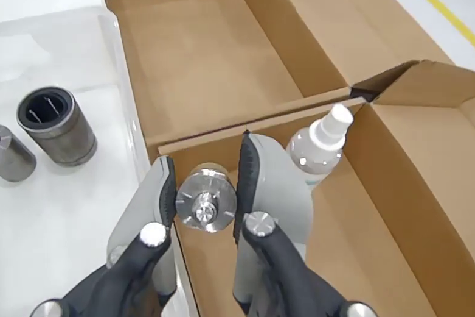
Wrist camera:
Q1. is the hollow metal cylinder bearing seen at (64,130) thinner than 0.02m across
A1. no

